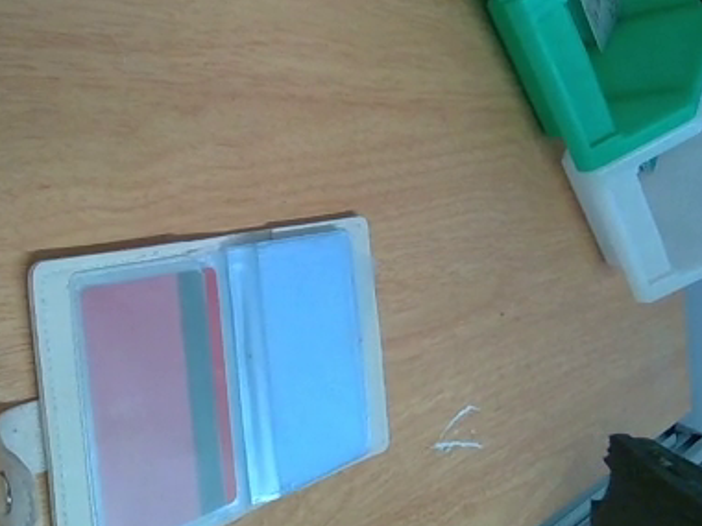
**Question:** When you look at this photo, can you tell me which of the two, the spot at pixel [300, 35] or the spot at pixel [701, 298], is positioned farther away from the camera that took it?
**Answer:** The spot at pixel [701, 298].

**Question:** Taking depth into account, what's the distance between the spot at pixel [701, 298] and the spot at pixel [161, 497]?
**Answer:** 59.6 cm.

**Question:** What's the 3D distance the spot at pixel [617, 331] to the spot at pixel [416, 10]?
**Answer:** 30.2 cm.

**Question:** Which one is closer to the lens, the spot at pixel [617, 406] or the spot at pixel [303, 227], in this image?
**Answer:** The spot at pixel [303, 227].

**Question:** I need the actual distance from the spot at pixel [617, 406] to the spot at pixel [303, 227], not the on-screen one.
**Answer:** 34.9 cm.

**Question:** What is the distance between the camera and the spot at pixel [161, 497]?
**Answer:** 23.6 cm.

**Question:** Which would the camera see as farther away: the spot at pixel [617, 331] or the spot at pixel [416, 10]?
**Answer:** The spot at pixel [617, 331].

